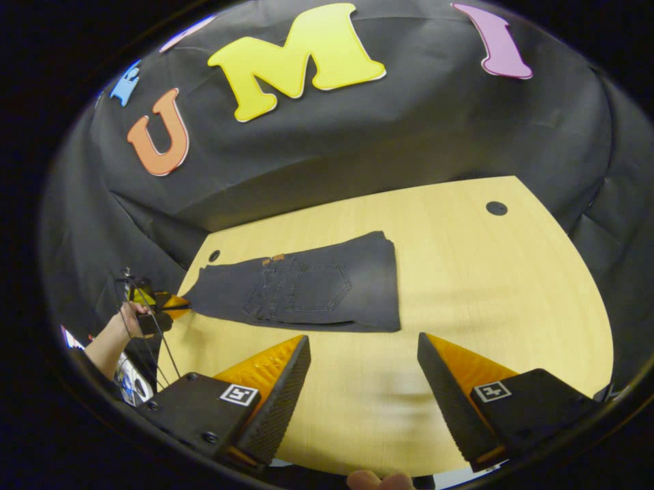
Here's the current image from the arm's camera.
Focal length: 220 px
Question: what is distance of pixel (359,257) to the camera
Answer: The camera is 438 mm from pixel (359,257).

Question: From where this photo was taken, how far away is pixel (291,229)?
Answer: Estimated at 665 mm.

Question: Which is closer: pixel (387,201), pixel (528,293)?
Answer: Pixel (528,293) sits closer.

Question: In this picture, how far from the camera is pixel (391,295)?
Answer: 359 mm.

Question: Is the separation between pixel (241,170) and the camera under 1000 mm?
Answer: Yes.

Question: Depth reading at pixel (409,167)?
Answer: Depth: 522 mm.

